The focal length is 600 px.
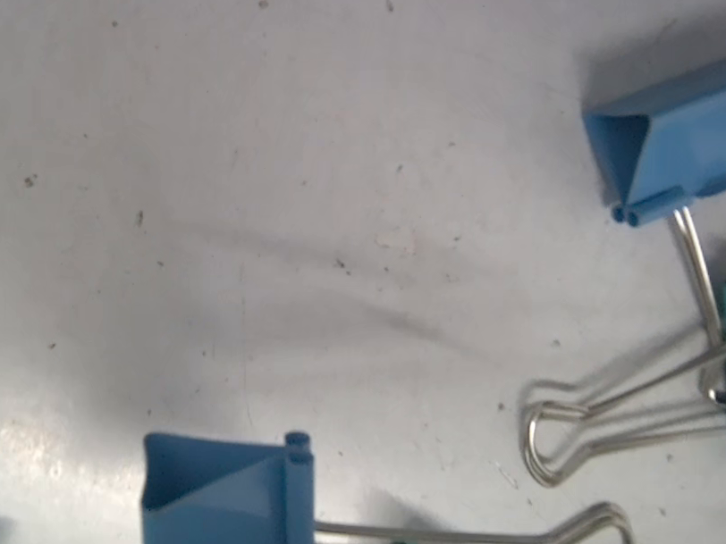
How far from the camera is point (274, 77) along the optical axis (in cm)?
12.2

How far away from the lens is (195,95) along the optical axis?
0.386 ft

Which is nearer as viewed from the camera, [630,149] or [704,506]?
[630,149]

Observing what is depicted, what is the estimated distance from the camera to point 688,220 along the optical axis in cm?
15.8

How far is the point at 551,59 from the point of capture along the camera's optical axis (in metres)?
0.141

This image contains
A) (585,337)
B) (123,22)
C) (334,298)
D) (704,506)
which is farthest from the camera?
(704,506)

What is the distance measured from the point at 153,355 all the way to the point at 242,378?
20mm

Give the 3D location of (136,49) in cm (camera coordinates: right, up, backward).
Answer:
(-4.5, 4.2, -11.3)

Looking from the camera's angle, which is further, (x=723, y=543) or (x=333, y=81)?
(x=723, y=543)

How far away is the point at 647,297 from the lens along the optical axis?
160 millimetres

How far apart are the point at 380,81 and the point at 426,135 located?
1.5cm

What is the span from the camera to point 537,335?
152mm

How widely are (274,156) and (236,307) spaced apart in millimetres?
31

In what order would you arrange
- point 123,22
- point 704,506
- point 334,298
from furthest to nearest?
1. point 704,506
2. point 334,298
3. point 123,22

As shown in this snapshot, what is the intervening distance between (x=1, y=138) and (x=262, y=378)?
0.239 feet

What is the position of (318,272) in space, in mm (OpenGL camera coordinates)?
(-10, 0, -133)

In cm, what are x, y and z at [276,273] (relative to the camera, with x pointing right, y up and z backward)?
(-1.9, 0.0, -13.0)

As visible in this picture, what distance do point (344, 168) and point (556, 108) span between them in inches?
1.88

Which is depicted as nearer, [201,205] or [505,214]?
[201,205]

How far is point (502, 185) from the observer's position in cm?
14.3

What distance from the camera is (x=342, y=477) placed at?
143 mm

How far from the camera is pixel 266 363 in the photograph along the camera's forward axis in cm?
13.2

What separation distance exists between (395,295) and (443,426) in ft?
0.104
